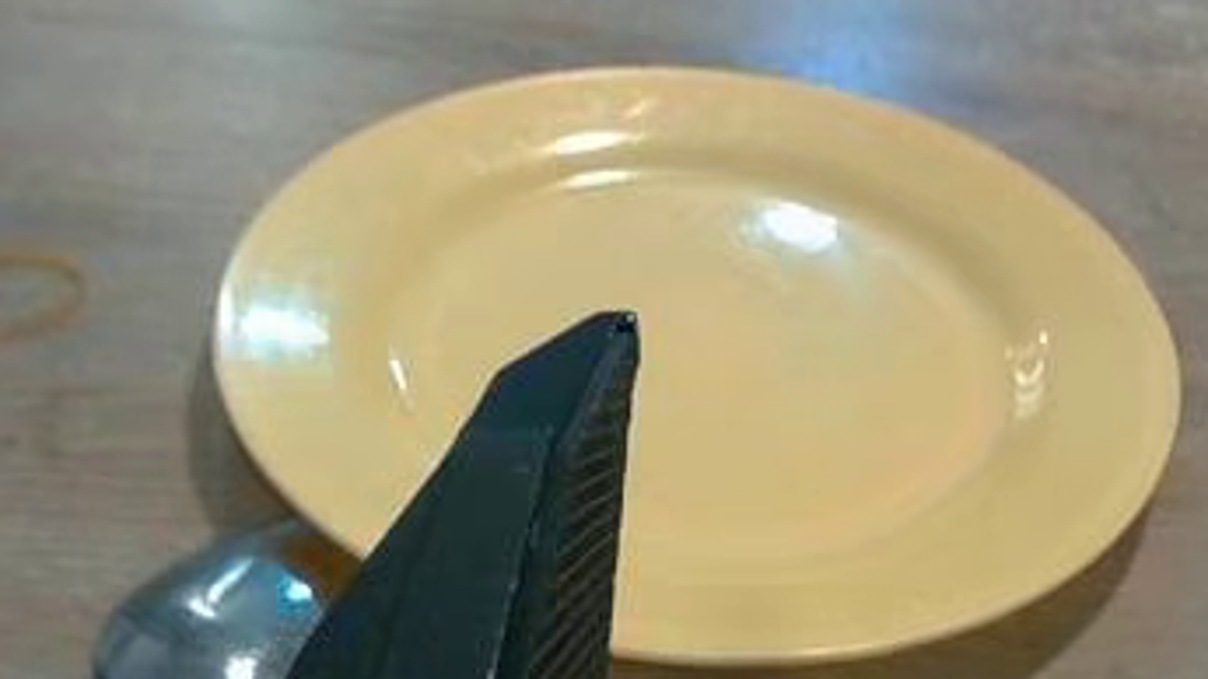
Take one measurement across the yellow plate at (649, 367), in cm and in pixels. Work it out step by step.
Actual size ≈ 20.1 cm
Edge pixels: (215, 367), (1181, 367)
Apparent size = 1181 - 215 = 966 px
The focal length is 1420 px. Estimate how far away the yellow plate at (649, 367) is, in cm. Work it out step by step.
Depth = focal length · actual size / apparent size = 1420 · 20.1 / 966 = 29.5 cm
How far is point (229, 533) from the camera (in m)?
0.254
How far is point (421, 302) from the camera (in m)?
0.308
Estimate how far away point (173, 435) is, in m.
0.279
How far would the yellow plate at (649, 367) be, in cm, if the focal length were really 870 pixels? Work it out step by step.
Depth = focal length · actual size / apparent size = 870 · 20.1 / 966 = 18.1 cm
